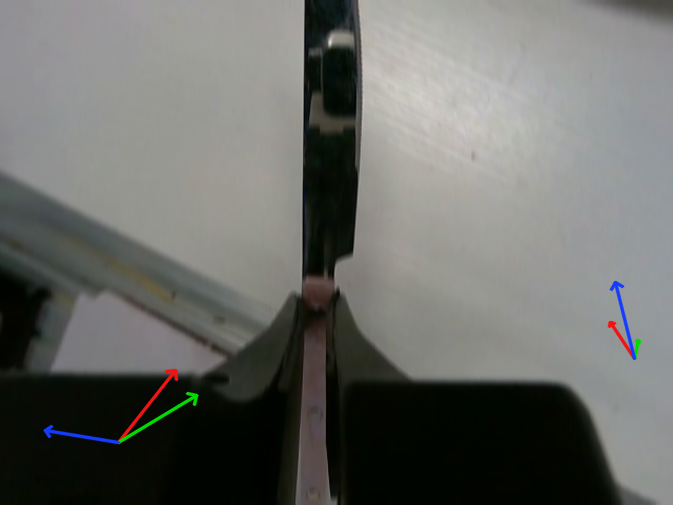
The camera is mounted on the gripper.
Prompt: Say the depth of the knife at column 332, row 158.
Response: around 118 mm

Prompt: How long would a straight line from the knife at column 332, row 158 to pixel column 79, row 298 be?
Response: around 233 mm

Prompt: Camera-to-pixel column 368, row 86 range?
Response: around 227 mm

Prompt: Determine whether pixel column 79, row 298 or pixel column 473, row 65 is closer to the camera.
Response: pixel column 473, row 65

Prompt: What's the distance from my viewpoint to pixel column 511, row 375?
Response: around 240 mm

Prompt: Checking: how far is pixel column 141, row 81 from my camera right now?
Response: around 244 mm

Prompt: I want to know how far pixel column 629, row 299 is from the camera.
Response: around 225 mm

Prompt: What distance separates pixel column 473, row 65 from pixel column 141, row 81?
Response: around 192 mm

